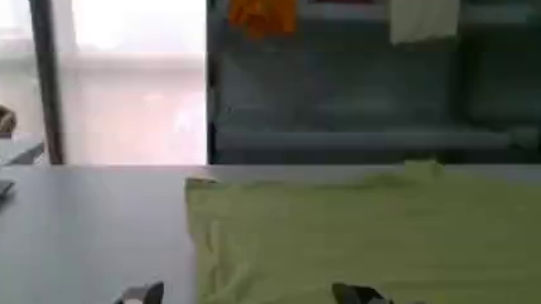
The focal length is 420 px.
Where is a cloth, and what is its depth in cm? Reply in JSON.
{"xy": [423, 3], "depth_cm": 113.8}
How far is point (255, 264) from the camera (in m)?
0.384
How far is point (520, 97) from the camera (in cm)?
135.4
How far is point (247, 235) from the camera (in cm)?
44.3
